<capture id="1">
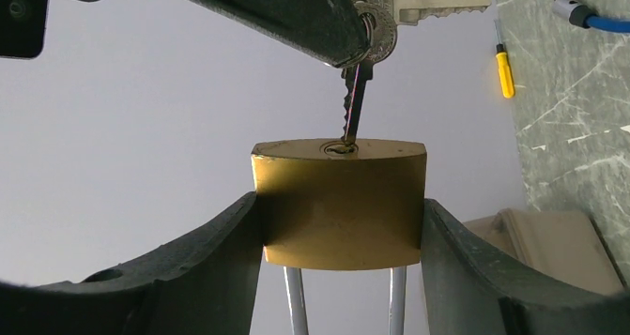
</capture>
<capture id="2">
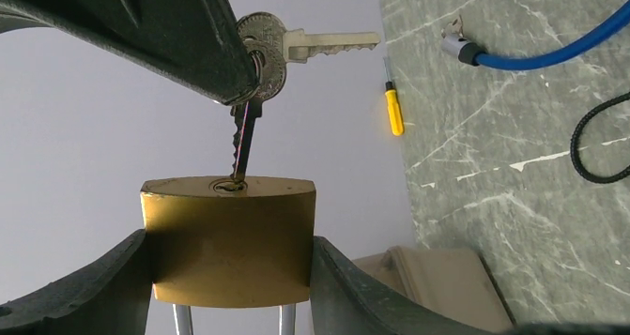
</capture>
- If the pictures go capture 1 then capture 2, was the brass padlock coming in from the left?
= no
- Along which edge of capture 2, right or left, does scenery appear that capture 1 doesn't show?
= right
